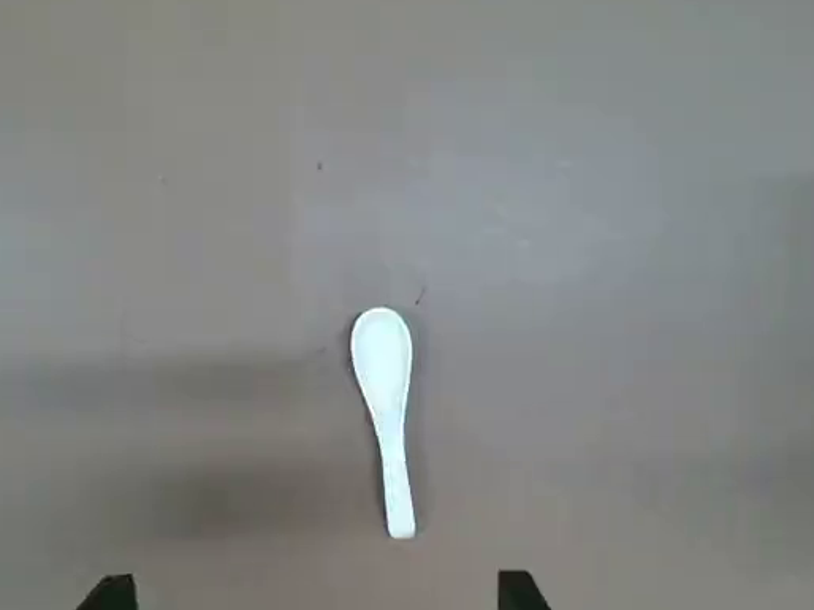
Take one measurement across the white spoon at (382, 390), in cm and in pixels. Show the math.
True size ≈ 12.9 cm
Edges: (381, 308), (385, 510)
Apparent size = √((385 - 381)² + (510 - 308)²) = 202 px
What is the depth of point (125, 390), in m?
0.381
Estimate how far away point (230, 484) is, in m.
0.387
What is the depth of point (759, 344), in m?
0.374
